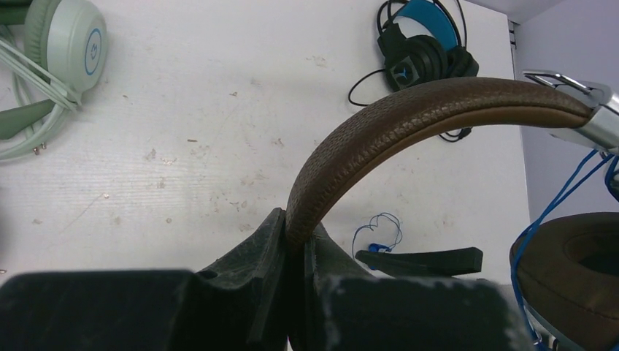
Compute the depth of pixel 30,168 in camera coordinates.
approx. 35.4 cm

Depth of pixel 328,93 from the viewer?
approx. 52.4 cm

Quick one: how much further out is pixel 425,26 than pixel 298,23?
approx. 9.2 cm

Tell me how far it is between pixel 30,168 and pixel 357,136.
approx. 42.0 cm

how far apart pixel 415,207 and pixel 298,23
approx. 37.5 cm

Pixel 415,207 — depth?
approx. 57.1 cm

